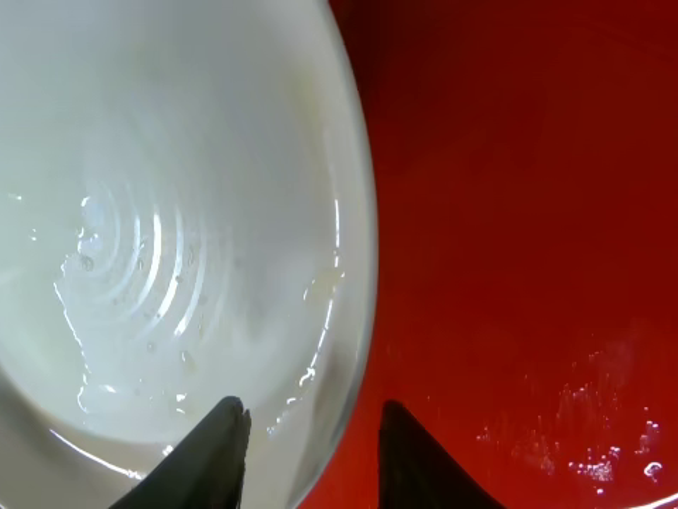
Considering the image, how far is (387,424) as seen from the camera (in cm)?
8.5

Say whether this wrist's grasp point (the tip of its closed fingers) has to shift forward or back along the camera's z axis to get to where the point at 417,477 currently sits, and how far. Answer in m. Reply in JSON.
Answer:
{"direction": "back", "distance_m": 0.030}

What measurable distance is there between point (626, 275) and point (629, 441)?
1.98 inches

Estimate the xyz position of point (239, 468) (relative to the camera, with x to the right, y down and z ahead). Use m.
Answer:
(-0.019, 0.041, 0.087)

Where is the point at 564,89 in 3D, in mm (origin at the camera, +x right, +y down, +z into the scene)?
(58, -43, 122)

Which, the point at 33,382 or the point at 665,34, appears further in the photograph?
the point at 33,382

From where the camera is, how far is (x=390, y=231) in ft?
0.471

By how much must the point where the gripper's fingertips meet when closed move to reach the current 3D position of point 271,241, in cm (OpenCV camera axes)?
(-1.1, -3.8, 2.3)

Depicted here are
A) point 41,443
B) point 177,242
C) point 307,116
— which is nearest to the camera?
point 307,116

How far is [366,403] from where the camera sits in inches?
6.31

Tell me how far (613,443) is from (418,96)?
116 millimetres

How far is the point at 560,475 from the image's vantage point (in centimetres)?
14.6

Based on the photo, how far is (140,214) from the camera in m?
0.130

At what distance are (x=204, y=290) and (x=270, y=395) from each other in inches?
1.36

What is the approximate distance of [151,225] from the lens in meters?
0.129

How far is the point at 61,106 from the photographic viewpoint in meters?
0.131

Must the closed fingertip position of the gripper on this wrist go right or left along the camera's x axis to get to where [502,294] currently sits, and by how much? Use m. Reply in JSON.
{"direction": "right", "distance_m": 0.055}

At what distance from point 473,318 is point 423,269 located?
21 millimetres

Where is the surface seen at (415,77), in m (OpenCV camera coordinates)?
(0.022, -0.050, 0.131)

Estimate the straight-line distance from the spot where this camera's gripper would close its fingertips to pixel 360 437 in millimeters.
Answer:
77

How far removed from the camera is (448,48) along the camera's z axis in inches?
5.01

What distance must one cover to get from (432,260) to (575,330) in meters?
0.044

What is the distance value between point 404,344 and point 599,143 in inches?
3.12

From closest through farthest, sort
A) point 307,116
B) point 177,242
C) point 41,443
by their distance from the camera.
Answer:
point 307,116 < point 177,242 < point 41,443

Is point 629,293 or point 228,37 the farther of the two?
point 629,293

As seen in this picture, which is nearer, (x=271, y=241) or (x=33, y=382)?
(x=271, y=241)

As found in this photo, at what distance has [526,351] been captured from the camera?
0.140 meters
